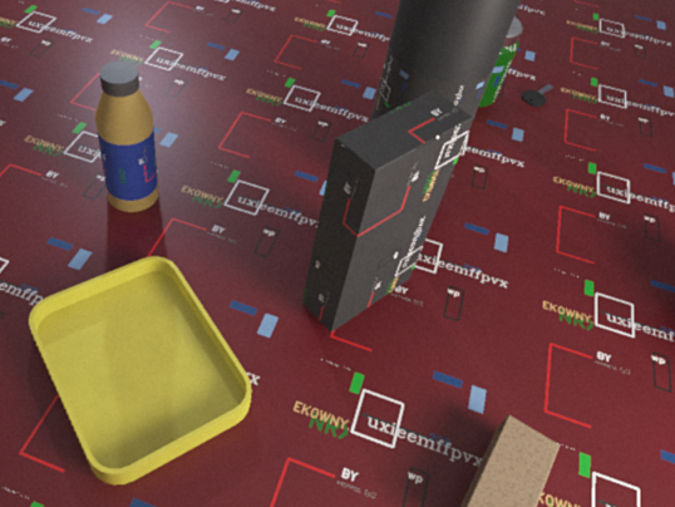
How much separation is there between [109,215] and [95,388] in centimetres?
17.6

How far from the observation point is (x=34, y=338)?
1.498 feet

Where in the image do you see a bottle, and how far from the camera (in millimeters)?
(126, 138), 506 millimeters

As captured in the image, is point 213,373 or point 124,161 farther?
point 124,161

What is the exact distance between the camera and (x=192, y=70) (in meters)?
0.722

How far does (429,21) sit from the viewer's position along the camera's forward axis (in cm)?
47.5

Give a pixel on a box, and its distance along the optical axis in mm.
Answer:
(380, 205), 425 mm

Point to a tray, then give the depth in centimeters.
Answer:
[138, 368], 47.2 centimeters

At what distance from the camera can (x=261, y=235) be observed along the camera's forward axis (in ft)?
1.901

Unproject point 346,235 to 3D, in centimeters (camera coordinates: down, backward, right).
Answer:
(-1.3, -44.2, 0.6)

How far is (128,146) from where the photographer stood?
51.2cm

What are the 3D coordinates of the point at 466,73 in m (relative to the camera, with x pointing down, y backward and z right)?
(-0.140, -0.502, 0.099)

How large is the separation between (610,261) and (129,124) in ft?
1.492

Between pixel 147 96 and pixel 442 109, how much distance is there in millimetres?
379

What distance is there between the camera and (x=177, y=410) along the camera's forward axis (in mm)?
457

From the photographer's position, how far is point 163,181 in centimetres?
60.3

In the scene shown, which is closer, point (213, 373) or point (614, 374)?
point (213, 373)

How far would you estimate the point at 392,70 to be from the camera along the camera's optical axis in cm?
52.7

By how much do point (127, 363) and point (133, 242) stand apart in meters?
0.122
